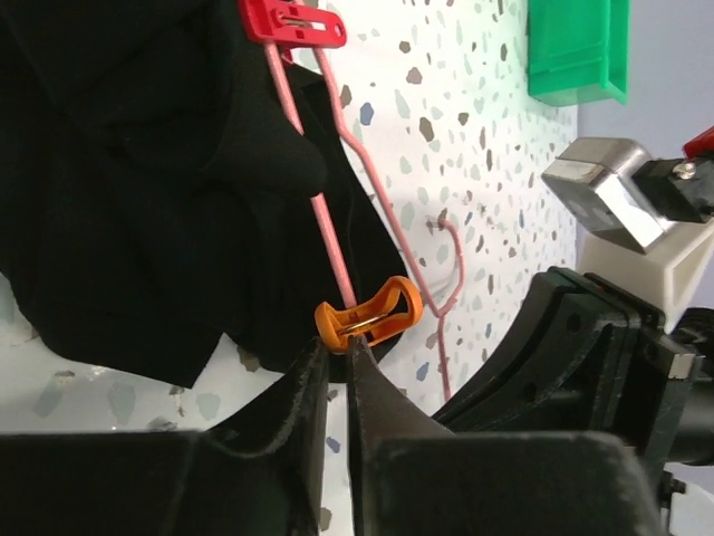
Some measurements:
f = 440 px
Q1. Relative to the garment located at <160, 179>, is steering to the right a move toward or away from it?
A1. away from

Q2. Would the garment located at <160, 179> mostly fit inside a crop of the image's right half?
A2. no

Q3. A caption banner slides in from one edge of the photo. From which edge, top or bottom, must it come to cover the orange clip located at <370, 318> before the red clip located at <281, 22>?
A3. bottom

